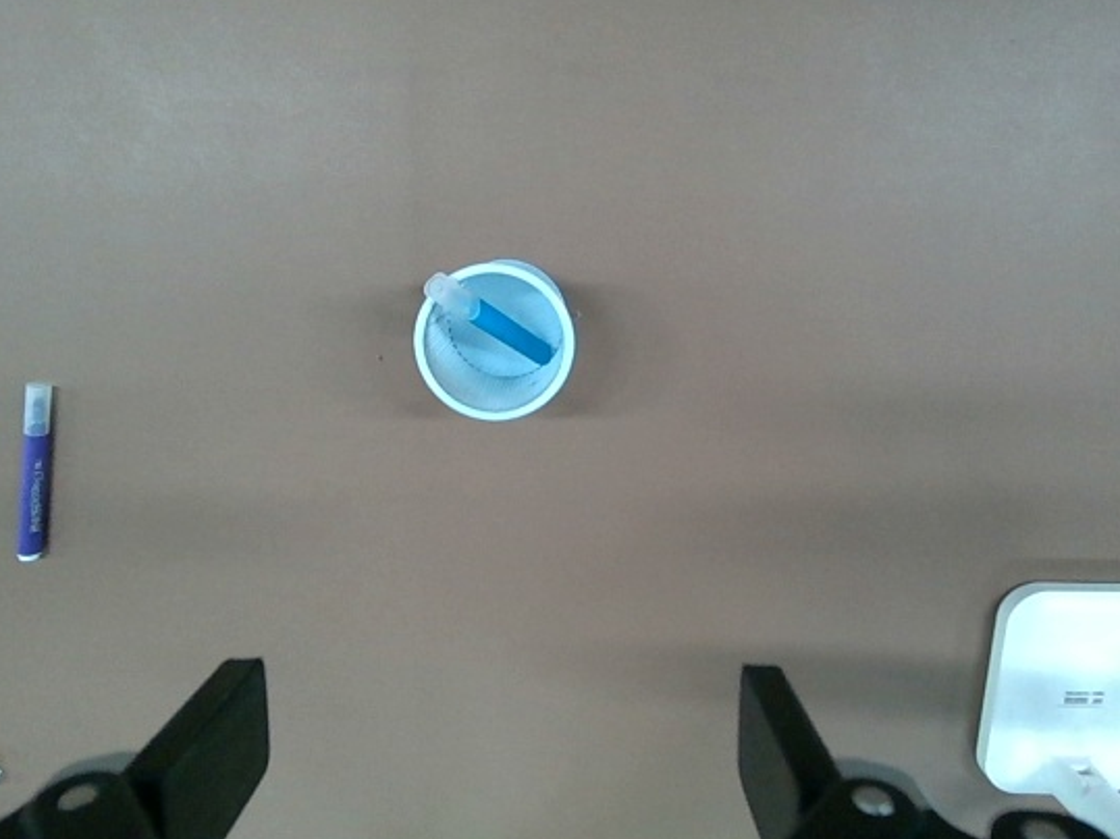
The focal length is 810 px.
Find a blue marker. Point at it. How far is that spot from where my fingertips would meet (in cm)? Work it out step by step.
Where the fingertips would meet: pixel (510, 684), depth ≈ 16.4 cm
Blue marker: pixel (34, 470), depth ≈ 56.3 cm
Forward = object depth − fingertip depth = 56.3 − 16.4 = 39.9 cm
Right of the fingertips ≈ -36.3 cm
Down from the fingertips ≈ -0.4 cm
Total distance = √(forward² + right² + down²) = √(39.9² + (-36.3)² + (-0.4)²) = 53.9 cm
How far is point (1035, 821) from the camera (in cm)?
9.8
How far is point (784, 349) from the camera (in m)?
0.55
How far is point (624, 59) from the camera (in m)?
0.51
